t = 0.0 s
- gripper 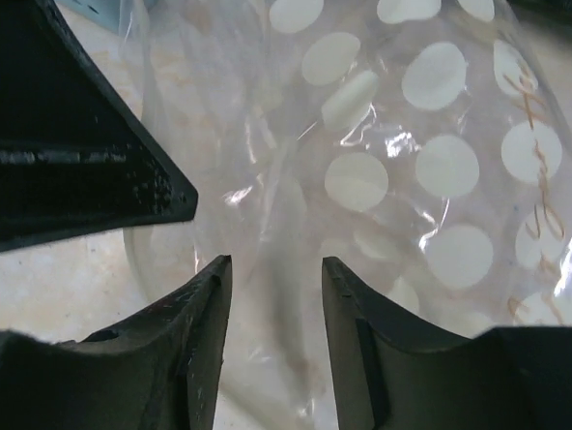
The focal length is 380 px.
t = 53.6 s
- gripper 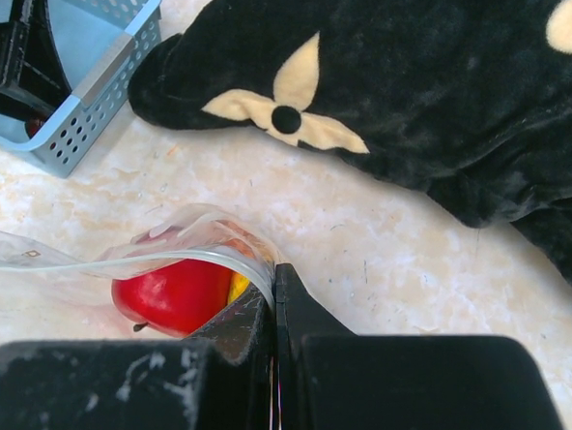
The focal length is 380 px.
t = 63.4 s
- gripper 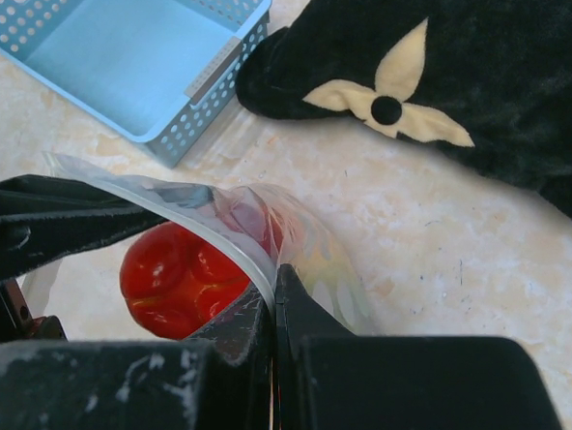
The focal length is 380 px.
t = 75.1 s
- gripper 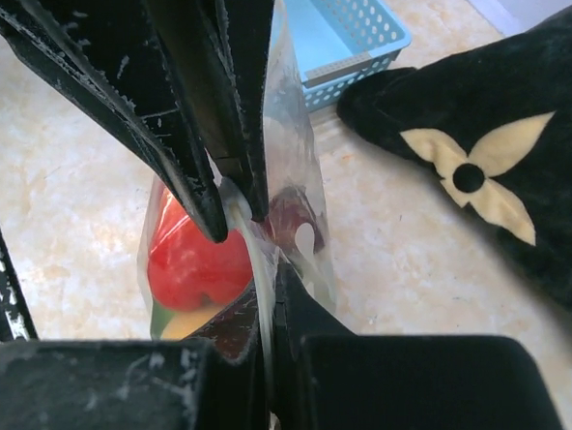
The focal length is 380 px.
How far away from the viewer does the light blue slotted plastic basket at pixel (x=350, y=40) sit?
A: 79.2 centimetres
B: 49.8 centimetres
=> B: 49.8 centimetres
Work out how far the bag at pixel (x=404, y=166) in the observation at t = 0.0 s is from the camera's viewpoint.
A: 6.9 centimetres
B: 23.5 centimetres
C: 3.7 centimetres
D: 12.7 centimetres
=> B: 23.5 centimetres
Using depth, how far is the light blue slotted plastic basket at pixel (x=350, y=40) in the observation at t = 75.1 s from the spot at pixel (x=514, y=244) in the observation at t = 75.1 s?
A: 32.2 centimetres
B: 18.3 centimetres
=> A: 32.2 centimetres
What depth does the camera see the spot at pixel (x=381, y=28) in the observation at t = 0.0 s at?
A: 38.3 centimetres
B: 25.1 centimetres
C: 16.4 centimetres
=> B: 25.1 centimetres
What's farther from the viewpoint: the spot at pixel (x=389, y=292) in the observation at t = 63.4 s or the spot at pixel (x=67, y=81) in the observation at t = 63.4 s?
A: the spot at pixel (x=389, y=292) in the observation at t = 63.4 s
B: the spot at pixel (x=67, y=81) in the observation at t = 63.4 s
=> B: the spot at pixel (x=67, y=81) in the observation at t = 63.4 s
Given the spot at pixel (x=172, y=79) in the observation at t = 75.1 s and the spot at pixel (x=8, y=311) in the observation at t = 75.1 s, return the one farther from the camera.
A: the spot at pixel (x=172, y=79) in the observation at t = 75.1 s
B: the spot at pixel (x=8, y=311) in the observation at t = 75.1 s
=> B: the spot at pixel (x=8, y=311) in the observation at t = 75.1 s
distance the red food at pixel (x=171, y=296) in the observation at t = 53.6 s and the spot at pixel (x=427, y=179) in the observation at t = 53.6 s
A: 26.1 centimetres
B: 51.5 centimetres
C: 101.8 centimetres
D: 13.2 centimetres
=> A: 26.1 centimetres
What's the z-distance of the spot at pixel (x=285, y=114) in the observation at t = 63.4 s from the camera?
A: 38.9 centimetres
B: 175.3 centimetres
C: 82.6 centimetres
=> A: 38.9 centimetres
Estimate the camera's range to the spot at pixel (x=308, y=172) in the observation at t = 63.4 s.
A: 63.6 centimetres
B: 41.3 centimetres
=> B: 41.3 centimetres
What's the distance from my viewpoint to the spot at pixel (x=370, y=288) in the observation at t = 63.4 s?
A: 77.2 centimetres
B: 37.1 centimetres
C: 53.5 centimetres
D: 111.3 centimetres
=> B: 37.1 centimetres
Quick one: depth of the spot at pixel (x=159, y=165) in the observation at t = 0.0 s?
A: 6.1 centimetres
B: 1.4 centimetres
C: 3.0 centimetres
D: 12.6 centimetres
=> D: 12.6 centimetres
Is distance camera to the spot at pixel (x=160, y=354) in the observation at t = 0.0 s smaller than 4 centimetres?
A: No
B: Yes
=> A: No
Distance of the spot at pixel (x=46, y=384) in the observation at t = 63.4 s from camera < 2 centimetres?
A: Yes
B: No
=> B: No
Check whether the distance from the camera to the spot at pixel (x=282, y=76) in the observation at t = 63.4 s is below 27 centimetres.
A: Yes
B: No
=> B: No
